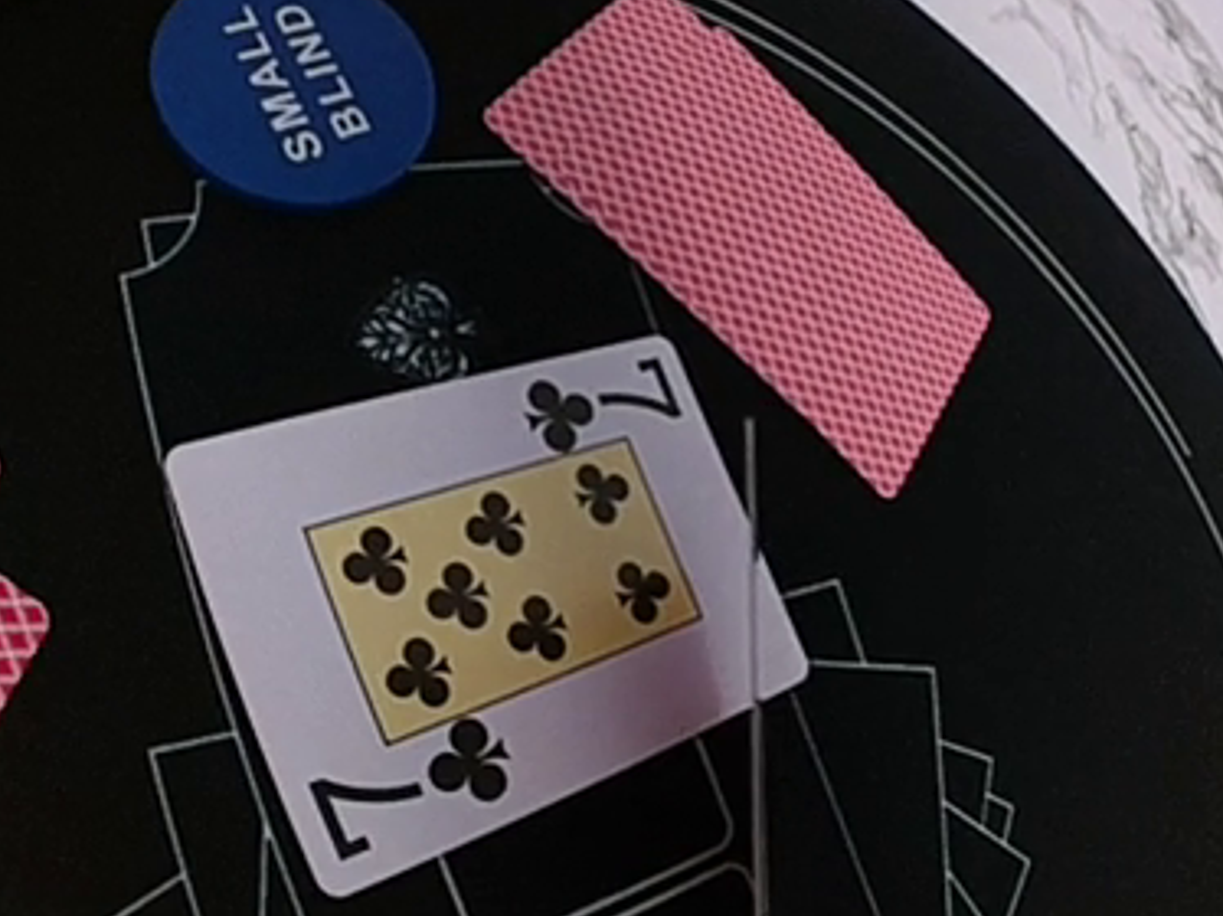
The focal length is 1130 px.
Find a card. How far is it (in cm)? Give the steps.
Pixel: (485, 587)
Endpoints: (409, 394), (568, 792)
Size in pixels = √((568 - 409)² + (792 - 394)²) = 429 px
True size ≈ 6.2 cm
Depth = focal length × true size / size in pixels = 1130 × 6.2 / 429 = 16.3 cm
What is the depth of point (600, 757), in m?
0.158
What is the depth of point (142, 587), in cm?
12.9
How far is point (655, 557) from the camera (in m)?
0.176
